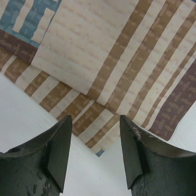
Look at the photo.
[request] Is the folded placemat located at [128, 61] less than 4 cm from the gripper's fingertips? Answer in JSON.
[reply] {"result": false}
